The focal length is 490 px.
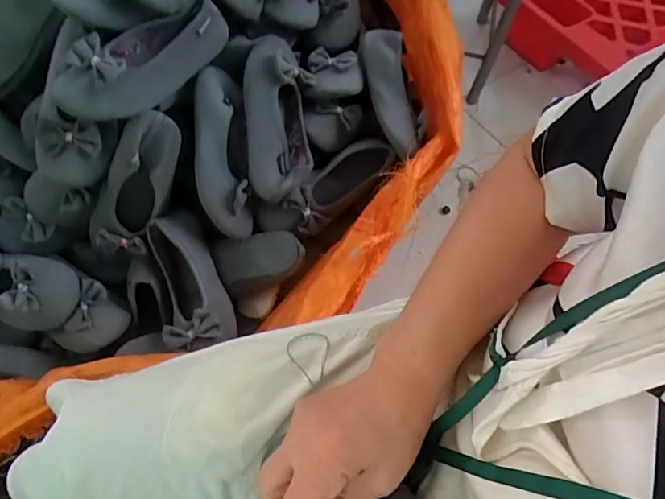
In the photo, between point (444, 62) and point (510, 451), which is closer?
point (510, 451)

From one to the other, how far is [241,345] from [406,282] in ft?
1.985

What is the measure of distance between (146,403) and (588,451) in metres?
0.299

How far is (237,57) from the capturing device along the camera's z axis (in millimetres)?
731

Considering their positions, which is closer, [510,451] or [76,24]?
[510,451]

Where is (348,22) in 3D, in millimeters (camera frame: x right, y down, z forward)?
(26, -377, 810)

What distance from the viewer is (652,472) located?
0.617 feet

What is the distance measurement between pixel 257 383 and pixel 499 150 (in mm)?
943

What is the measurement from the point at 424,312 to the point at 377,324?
94 mm

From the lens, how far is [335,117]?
0.759 m

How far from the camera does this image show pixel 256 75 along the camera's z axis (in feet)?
2.329

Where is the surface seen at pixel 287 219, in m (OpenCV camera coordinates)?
(-0.067, -0.044, 0.715)

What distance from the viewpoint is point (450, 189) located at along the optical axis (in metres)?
1.036

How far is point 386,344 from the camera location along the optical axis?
334mm

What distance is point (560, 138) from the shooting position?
12.48 inches

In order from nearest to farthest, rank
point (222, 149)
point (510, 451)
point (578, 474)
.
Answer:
point (578, 474)
point (510, 451)
point (222, 149)

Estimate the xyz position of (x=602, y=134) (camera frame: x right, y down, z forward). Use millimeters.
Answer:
(159, -68, 287)

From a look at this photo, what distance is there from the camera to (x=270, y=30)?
0.785 meters

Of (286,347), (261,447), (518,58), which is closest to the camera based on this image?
(261,447)

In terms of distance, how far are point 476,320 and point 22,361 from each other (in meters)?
0.653

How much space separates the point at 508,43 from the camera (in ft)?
4.000

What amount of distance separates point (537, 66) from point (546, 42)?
6.3cm

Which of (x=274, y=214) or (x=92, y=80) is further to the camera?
(x=274, y=214)
